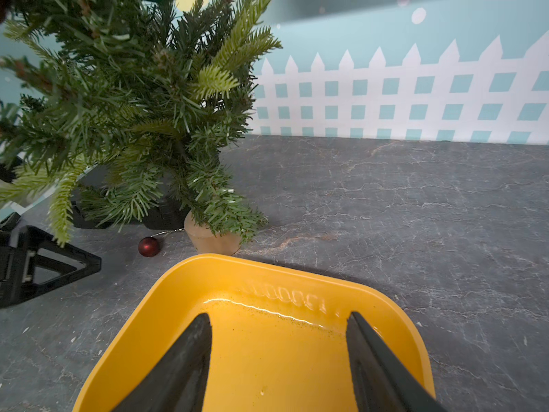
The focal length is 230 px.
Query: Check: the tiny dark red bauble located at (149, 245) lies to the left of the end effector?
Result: Yes.
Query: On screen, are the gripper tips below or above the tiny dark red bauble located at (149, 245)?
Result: Below.
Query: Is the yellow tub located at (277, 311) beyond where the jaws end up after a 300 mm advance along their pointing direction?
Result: No.
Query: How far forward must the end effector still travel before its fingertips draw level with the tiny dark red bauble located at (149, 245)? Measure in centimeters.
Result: 21.7
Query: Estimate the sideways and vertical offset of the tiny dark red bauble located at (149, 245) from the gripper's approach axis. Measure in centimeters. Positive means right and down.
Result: (-19.9, 12.4)
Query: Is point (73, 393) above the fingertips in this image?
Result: No.
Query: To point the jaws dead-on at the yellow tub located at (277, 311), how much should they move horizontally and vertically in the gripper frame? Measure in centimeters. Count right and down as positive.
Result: (-0.5, 13.4)
